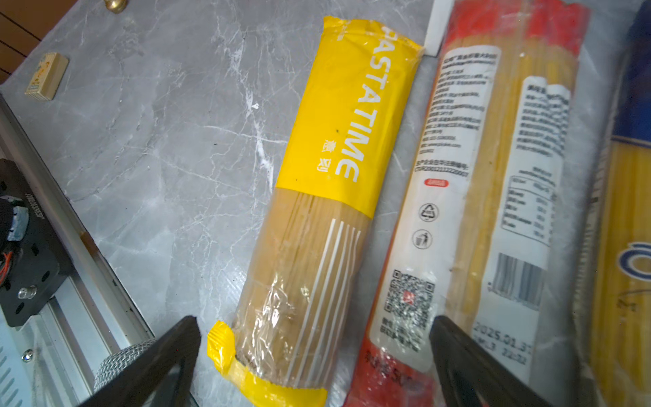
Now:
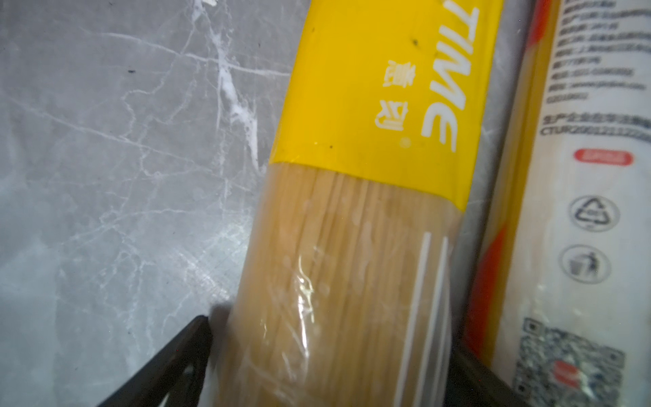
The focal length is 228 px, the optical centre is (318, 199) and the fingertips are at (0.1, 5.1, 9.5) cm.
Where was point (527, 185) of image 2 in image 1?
[406, 199]
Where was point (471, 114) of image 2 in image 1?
[369, 162]
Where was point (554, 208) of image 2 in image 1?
[413, 210]
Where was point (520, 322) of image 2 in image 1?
[392, 272]
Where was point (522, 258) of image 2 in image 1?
[398, 238]
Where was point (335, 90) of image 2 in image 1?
[301, 154]
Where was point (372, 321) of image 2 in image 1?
[306, 259]
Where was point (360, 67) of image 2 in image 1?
[312, 143]
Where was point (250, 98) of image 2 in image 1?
[270, 155]
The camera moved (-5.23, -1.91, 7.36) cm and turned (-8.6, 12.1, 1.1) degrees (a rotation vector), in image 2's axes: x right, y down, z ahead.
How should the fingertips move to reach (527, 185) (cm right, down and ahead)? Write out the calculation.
Match in image 1: (406, 199)
Lens distortion: small
Without the rotation = (406, 199) rotated by (8.6, -12.1, -1.1) degrees = (354, 164)
Shift in x = 354 - 527 = -173 px
Pixels from centre = 354 - 318 = 36 px
Depth = (focal length × move right - pixels from centre × move ahead) / shift = (228 × (-5.23) - 36 × 7.36) / (-173) = (-1192.44 - 264.96) / (-173) = -1457.4 / (-173) = 8.4 cm
Right of the camera = (x - centre x) × depth / focal length = (527 - 318) × 8.4 / 228 = 7.7 cm
Down from the camera = (y - centre y) × depth / focal length = (185 - 199) × 8.4 / 228 = -0.5 cm
From the fingertips = (right, down, depth) - fingertips = (7.7, -0.5, 8.4) - (0.1, 5.1, 9.5) = (7.6, -5.6, -1.1) cm
Would the fingertips close on that exact spot? no
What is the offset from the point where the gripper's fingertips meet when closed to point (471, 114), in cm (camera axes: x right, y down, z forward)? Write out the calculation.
Match in image 1: (369, 162)
Lens distortion: small
Without the rotation = (369, 162) rotated by (8.6, -12.1, -1.1) degrees = (320, 126)
Shift in x = 320 - 471 = -151 px
Pixels from centre = 320 - 318 = 2 px
Depth = (focal length × move right - pixels from centre × move ahead) / shift = (228 × (-5.23) - 2 × 7.36) / (-151) = (-1192.44 - 14.72) / (-151) = -1207.16 / (-151) = 8.0 cm
Right of the camera ≈ 5.4 cm
Down from the camera ≈ -2.8 cm
From the fingertips = (right, down, depth) - fingertips = (5.4, -2.8, 8.0) - (0.1, 5.1, 9.5) = (5.3, -7.9, -1.5) cm
Would the fingertips close on that exact spot? no
